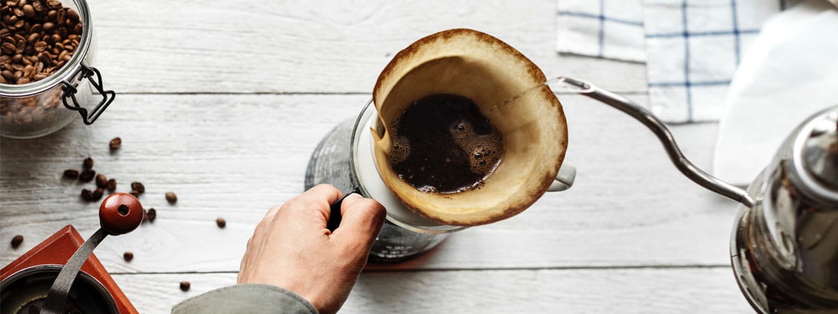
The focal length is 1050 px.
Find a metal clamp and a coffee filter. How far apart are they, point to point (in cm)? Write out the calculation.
Metal clamp: pixel (96, 84), depth ≈ 86.3 cm
Coffee filter: pixel (489, 92), depth ≈ 76.3 cm
Offset in the image plane ≈ 31.6 cm
Depth offset = 86.3 − 76.3 = 10.0 cm
Distance = √(offset in the image plane² + depth offset²) = √(31.6² + 10.0²) = 33.1 cm
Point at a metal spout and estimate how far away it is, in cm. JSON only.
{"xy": [662, 137], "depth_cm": 69.1}
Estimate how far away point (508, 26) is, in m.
1.01
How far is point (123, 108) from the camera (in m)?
0.97
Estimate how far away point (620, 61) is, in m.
1.01
